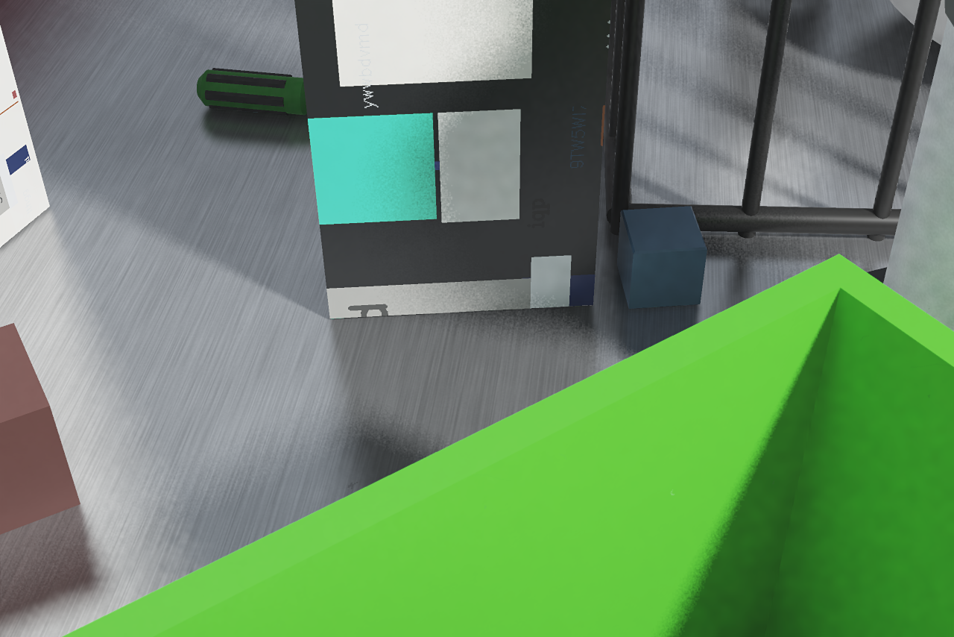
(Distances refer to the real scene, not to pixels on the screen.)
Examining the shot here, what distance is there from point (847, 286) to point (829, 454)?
0.139 feet

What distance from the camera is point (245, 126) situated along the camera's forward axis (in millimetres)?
532

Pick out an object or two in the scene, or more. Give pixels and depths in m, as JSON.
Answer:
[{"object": "block", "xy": [661, 257], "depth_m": 0.427}]

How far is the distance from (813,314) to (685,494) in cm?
4.5

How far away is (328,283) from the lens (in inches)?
16.84

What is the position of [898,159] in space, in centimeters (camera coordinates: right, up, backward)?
(14.4, 5.4, -44.5)

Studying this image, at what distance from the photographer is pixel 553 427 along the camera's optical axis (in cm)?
22.9

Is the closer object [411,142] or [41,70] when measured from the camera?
[411,142]

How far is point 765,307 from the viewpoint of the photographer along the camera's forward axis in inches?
9.96

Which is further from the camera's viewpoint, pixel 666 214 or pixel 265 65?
pixel 265 65

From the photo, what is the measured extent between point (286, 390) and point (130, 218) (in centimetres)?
11.6

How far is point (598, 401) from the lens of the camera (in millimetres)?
234

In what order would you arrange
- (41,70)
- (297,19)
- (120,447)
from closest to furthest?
(297,19), (120,447), (41,70)

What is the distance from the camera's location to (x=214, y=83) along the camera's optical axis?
53.2 cm

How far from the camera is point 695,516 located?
27.5 cm

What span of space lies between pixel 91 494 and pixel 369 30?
156 millimetres

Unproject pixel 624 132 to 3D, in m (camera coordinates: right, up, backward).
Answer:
(0.050, 0.063, -0.444)

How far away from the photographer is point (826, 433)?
0.279m
